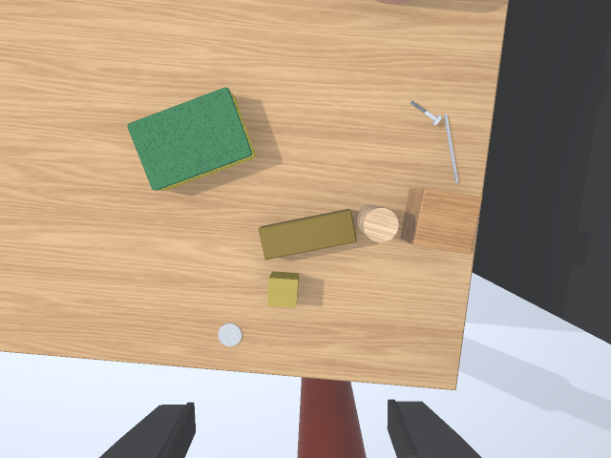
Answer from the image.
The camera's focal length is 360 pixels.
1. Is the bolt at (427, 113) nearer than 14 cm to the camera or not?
no
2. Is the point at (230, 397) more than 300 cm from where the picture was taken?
no
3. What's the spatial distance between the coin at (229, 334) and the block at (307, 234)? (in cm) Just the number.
14
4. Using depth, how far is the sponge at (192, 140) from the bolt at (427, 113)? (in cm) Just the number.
23
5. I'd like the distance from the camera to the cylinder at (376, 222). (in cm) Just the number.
31
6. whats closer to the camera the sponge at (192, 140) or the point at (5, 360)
sponge at (192, 140)
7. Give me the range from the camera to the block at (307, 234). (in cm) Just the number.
35
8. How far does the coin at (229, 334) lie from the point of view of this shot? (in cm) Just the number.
39
